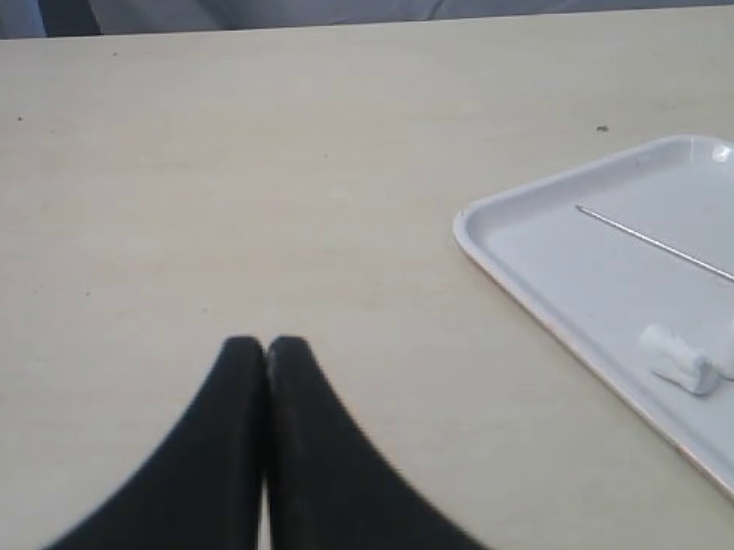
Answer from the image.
- In which horizontal direction must the tray at (592, 283) be translated to be centred in the frame?
= left
- From what you can see, is the small white scrap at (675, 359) narrow enough to fit between fingers opened to 0.03 meters? Return a boolean.
= True
- Tell me the move, in the camera's own directions (left/right, up/down, forward/back), that brings the small white scrap at (675, 359) to where the tray at (592, 283) is. (Unit: meters) Use signs: + is right and up and forward.
= -0.014, +0.026, +0.047
